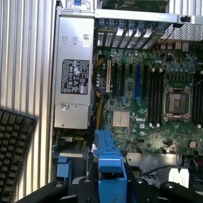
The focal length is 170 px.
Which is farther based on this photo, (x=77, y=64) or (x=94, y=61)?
(x=94, y=61)

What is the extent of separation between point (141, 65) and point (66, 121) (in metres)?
0.274

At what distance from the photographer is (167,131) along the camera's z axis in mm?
472

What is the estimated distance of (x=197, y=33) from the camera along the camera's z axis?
373 millimetres

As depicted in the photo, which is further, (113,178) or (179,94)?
(179,94)

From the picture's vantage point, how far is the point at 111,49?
46.7 centimetres

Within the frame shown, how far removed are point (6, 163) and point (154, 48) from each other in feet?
1.669

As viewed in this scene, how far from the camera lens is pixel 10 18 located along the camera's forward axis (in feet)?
1.552

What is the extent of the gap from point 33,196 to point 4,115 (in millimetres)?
409

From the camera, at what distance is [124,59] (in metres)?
0.467

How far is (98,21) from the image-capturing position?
327 millimetres

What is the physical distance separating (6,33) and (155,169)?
57.5 cm

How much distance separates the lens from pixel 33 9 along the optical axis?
47.3 centimetres

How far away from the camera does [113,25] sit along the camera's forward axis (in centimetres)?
34.0

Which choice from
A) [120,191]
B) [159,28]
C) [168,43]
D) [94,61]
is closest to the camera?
[120,191]

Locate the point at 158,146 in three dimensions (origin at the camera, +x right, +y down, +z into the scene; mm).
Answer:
(159, 126, 471)

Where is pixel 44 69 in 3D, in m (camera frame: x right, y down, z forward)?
(-0.164, -0.092, 0.476)

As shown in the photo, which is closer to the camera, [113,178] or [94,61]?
[113,178]

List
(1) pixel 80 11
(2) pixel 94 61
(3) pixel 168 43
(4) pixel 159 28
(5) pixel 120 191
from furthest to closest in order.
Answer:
(3) pixel 168 43
(2) pixel 94 61
(4) pixel 159 28
(1) pixel 80 11
(5) pixel 120 191

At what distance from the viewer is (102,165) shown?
12.4 cm

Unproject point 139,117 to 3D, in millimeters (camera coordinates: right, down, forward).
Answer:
(106, 44, 468)

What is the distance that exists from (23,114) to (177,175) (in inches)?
16.96

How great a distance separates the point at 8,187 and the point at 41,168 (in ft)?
0.307
